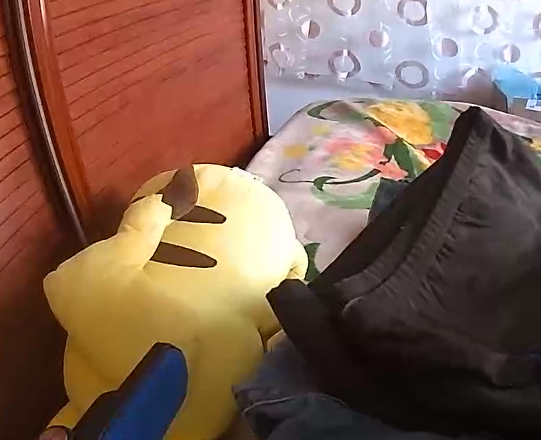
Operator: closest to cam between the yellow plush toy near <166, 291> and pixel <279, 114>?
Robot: The yellow plush toy near <166, 291>
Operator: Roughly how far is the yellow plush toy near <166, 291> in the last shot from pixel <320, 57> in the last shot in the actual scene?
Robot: 1632 mm
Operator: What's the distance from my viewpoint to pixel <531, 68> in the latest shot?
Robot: 1466 mm
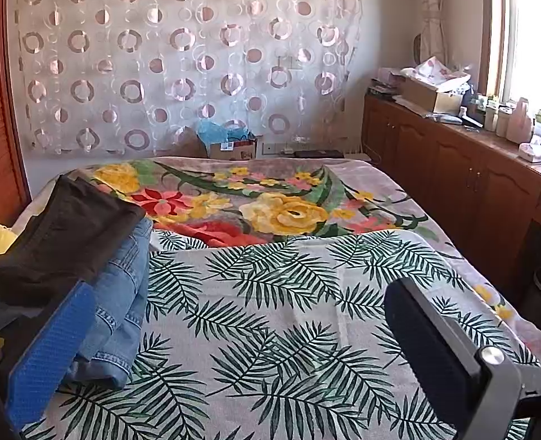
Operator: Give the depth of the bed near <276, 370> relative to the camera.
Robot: 347 mm
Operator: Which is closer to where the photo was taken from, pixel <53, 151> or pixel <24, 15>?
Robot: Pixel <24, 15>
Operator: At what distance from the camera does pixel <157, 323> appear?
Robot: 389 mm
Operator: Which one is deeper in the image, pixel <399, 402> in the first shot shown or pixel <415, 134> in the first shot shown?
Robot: Pixel <415, 134> in the first shot shown
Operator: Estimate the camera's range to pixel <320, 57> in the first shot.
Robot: 1793 mm
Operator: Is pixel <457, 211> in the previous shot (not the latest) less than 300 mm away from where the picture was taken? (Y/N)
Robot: Y
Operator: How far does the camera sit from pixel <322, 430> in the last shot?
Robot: 285 mm
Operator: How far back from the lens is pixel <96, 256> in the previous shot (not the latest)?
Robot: 392 mm
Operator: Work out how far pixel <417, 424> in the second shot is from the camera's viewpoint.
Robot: 283 mm
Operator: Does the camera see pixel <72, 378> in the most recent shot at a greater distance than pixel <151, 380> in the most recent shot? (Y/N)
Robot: N
